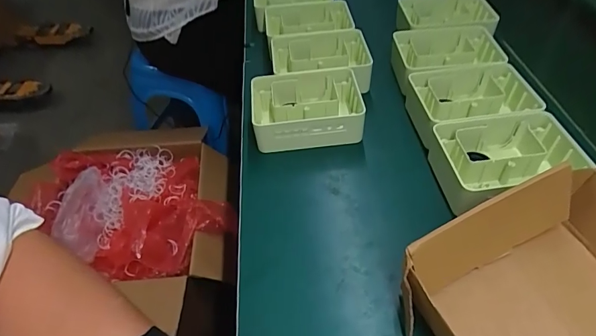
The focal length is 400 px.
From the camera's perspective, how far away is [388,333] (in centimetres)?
35.8

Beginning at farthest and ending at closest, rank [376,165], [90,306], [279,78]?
[279,78] > [376,165] > [90,306]

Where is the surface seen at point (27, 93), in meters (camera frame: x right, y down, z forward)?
(-1.177, -0.322, 1.753)

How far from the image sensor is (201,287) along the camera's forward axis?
823mm

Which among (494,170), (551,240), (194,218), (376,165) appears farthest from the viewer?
(194,218)

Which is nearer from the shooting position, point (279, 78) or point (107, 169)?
point (279, 78)

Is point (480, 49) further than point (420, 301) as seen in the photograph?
Yes

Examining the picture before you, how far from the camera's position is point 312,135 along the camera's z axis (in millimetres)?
507

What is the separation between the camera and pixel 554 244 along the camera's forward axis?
382 millimetres

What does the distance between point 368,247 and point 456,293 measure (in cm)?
9.3

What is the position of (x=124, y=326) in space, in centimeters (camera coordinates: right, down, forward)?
(-13.3, 12.1, 31.0)

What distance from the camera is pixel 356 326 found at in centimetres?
36.1

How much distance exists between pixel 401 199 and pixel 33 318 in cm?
35.8

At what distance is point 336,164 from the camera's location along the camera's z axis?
0.54m

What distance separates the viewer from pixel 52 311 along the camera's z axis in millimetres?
306

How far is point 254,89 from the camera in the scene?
21.77 inches

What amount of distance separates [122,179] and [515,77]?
0.89 meters

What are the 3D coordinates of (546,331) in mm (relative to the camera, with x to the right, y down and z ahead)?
(213, 140, 346)

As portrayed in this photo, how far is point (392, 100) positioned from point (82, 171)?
0.80 m

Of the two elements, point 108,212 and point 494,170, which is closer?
point 494,170

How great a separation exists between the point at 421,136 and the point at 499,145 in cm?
9.6

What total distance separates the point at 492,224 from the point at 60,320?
0.38 metres

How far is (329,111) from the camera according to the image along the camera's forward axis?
537 millimetres
